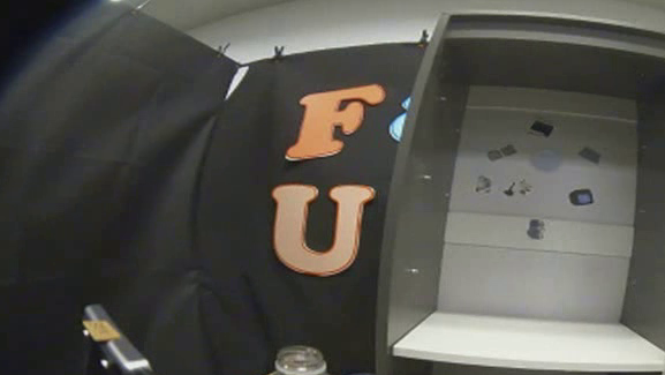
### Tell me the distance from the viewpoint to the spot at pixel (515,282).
Around 63.0 cm.

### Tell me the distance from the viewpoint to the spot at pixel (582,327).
Around 48.8 cm.

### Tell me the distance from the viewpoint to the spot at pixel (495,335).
Around 47.1 cm.

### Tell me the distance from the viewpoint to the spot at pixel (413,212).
Around 49.5 cm.

